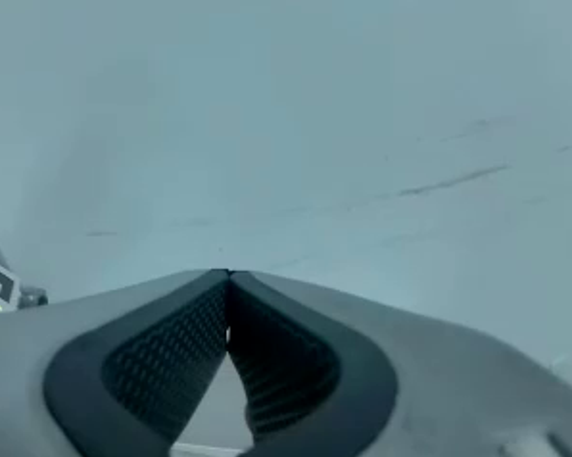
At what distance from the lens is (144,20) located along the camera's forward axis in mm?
517

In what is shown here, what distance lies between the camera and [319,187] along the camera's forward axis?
2.061ft

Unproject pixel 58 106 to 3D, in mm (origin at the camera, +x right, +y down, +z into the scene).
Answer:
(-580, -278, 554)

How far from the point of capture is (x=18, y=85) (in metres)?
0.530

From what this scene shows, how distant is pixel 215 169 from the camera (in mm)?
609

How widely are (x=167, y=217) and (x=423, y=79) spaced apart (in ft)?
2.179

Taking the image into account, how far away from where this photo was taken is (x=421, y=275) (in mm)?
684

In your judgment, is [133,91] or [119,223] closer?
[133,91]

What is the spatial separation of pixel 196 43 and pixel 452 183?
0.673m

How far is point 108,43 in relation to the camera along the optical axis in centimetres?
52.4

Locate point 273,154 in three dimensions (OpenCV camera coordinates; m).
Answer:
(-0.025, -0.155, 0.608)

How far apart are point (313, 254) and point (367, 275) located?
0.132 meters

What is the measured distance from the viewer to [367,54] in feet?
1.864

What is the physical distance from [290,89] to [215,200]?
296mm

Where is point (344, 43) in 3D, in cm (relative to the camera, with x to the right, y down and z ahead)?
(14.7, -40.0, 56.0)

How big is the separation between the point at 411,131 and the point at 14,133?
1033mm

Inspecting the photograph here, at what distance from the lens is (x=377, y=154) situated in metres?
0.619

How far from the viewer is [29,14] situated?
18.83 inches

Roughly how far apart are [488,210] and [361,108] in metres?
0.396
